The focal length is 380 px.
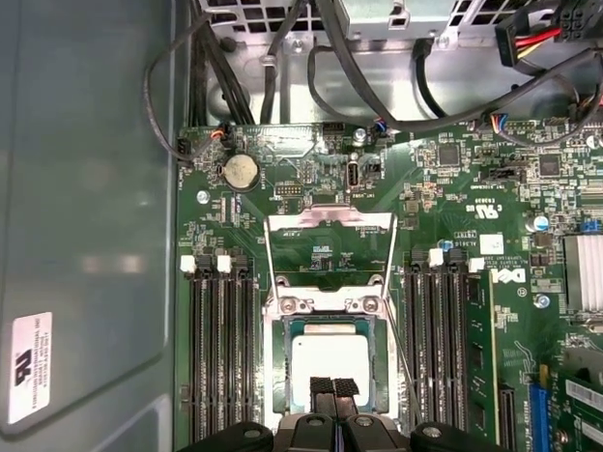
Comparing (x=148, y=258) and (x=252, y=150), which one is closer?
(x=148, y=258)

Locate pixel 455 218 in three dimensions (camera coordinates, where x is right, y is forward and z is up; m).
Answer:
(0.090, 0.222, 0.004)

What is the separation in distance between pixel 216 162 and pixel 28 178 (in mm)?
124

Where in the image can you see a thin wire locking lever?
(403, 367)

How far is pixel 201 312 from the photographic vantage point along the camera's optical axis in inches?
8.74

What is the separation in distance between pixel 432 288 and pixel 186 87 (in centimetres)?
19.8

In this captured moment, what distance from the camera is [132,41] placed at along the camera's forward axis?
0.604ft

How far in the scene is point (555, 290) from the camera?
21.4 centimetres

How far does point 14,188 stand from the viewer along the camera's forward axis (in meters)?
0.109

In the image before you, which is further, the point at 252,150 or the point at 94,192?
the point at 252,150

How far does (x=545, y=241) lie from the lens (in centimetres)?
21.4

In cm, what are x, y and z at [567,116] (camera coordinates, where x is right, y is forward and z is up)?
(16.6, 23.6, 6.8)

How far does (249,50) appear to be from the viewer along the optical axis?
0.843ft

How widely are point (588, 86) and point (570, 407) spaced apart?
0.183m

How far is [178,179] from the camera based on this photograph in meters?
0.233

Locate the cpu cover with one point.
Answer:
(330, 214)

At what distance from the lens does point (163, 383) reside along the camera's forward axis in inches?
8.33

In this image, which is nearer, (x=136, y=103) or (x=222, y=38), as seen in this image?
(x=136, y=103)

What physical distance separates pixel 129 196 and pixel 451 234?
17.4 cm
